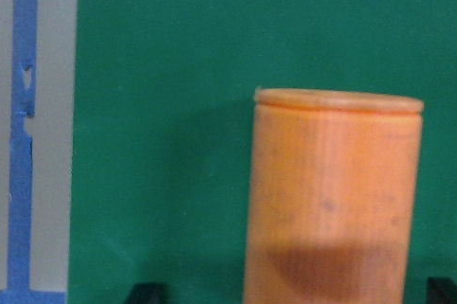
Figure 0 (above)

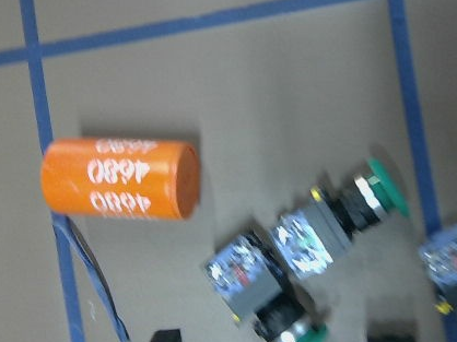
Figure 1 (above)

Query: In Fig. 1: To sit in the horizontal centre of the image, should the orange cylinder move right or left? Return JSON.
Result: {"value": "right"}
